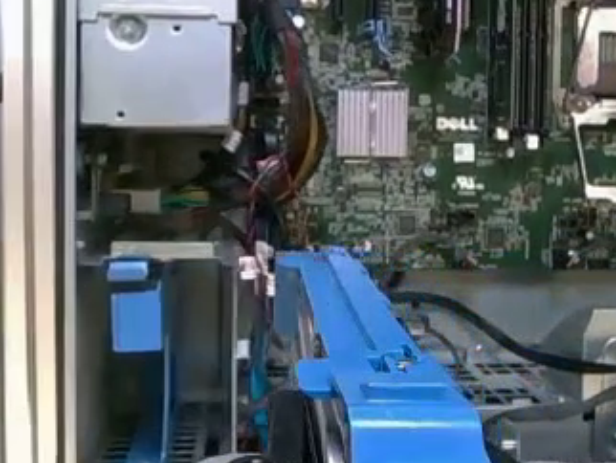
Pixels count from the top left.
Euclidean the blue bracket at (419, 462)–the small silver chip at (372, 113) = 382mm
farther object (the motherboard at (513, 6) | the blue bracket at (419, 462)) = the motherboard
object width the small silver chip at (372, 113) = 44mm
